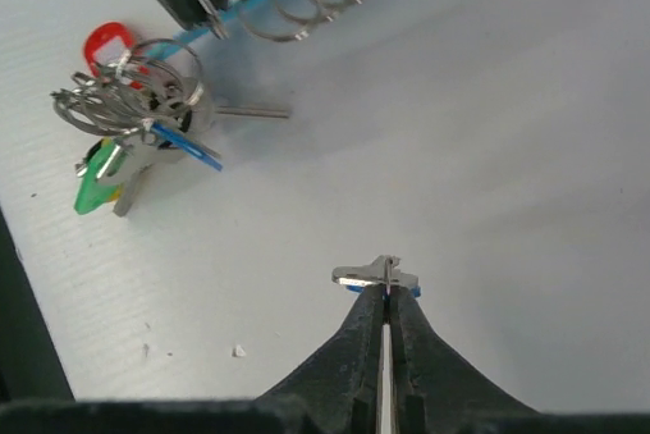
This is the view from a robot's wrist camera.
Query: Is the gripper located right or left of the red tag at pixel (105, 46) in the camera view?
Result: right
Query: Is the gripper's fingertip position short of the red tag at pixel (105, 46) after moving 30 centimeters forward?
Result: no
